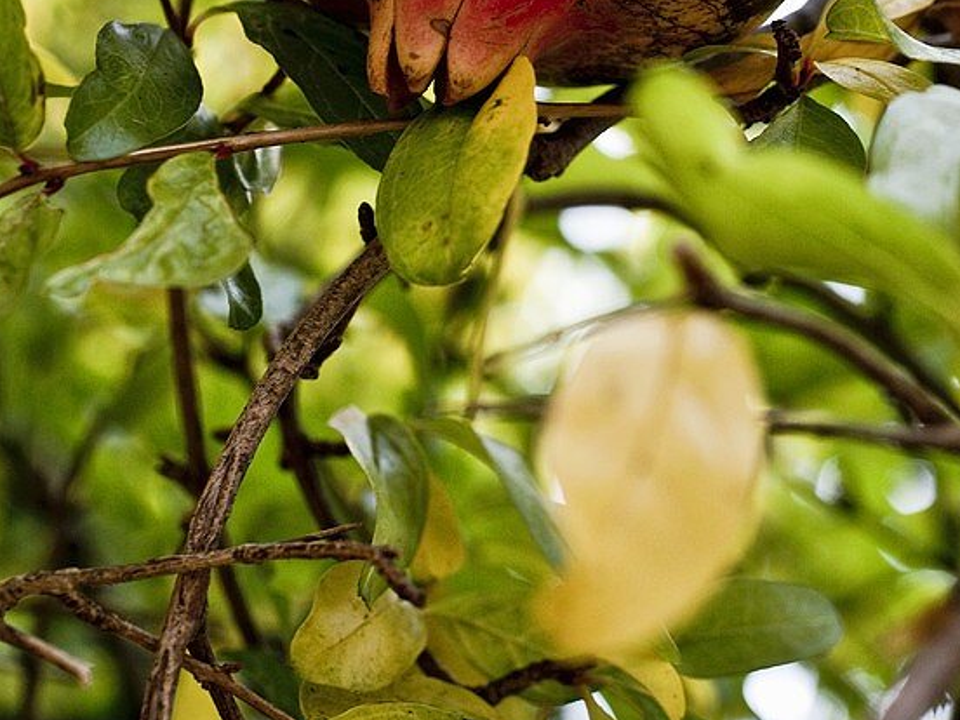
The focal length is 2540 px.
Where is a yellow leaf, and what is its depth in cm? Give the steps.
Location: (651, 479)
Edges: (602, 654), (689, 317)
Apparent size = sqrt((689 - 602)^2 + (654 - 317)^2) = 348 px
Real size ≈ 3.7 cm
Distance = focal length * real size / apparent size = 2540 * 3.7 / 348 = 27.0 cm
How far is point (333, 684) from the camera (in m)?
0.38
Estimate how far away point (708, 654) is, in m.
0.41
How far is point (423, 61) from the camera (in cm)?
37.3
